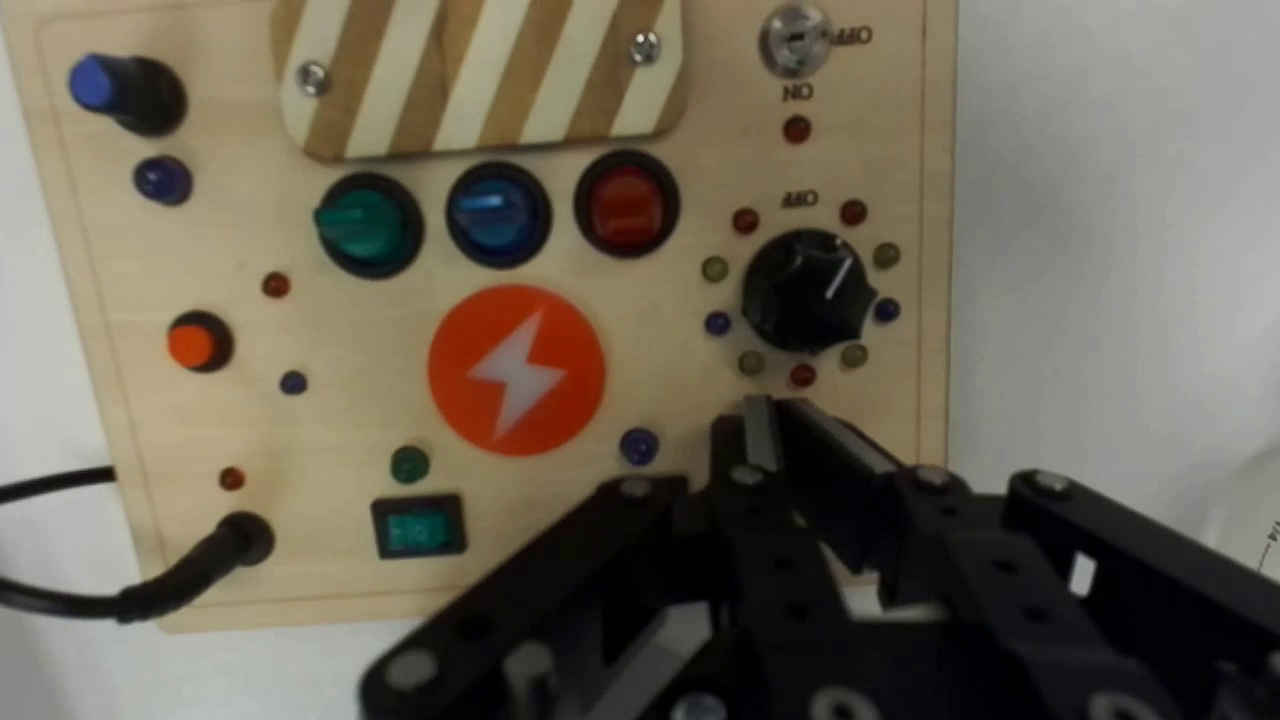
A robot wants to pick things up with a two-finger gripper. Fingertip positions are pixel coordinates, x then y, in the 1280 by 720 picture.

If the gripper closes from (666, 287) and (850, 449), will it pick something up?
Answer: No

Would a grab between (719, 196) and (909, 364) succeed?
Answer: Yes

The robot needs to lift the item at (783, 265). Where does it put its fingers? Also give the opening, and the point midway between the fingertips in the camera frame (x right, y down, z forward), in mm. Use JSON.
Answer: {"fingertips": [[739, 164], [865, 411]], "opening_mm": 60, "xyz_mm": [35, -15, 155]}

